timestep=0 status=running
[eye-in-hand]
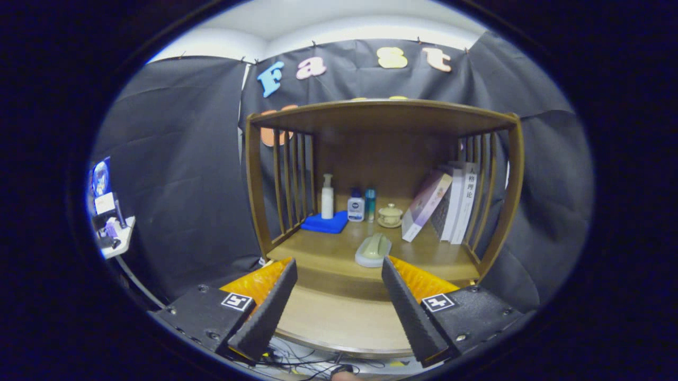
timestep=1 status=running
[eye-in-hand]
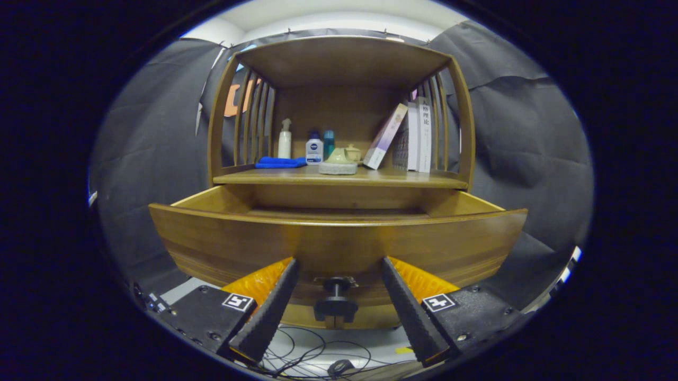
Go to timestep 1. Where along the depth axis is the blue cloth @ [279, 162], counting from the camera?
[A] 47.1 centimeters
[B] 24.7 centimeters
A
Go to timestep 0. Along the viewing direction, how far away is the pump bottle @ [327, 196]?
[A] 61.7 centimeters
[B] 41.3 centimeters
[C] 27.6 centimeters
A
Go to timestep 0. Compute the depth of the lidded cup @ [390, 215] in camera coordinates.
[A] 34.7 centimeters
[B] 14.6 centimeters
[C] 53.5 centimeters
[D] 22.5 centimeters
C
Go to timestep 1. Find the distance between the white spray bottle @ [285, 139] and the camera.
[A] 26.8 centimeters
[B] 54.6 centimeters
B
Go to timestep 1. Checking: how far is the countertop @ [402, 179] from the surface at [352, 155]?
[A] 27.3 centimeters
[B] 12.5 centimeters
A
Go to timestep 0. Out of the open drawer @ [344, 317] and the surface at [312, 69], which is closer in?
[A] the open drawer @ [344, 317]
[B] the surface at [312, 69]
A
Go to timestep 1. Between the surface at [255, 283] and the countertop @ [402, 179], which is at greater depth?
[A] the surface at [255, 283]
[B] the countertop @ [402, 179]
B
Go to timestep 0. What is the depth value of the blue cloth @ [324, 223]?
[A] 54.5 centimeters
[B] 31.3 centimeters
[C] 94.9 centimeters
A
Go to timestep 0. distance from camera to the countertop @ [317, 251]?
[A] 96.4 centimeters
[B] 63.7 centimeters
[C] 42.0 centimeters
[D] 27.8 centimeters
C
